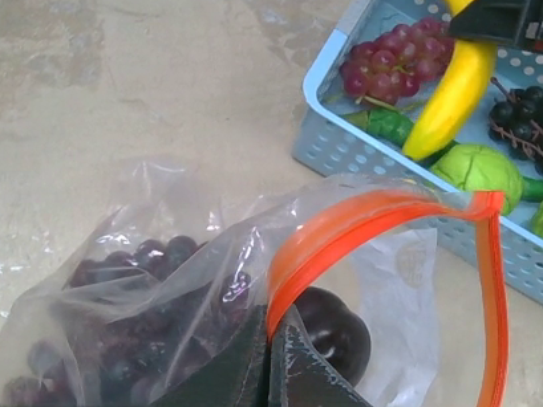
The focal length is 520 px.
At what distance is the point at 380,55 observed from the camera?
40.7cm

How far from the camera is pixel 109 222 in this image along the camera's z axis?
1.153 ft

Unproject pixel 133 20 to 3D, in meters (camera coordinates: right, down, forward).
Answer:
(-0.107, -0.142, 0.415)

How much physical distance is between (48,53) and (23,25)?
0.029 meters

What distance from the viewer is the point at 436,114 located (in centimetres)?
36.9

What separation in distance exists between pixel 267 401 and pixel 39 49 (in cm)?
37.3

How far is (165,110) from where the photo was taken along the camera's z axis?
0.392 m

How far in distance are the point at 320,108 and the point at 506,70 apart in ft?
0.801

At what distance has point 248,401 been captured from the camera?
3.20 inches

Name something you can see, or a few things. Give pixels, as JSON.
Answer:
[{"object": "zip-top bag", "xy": [137, 290]}]

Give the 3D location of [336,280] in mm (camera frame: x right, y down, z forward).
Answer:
(48, 57, 375)

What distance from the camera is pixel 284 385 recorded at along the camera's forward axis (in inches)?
3.50

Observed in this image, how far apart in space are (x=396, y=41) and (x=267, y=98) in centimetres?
11.3

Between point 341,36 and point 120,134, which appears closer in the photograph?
point 341,36

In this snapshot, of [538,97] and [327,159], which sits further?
[538,97]

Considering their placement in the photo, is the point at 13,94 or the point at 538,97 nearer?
the point at 13,94

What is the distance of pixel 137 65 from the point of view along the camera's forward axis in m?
0.401

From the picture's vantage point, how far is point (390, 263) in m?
0.380
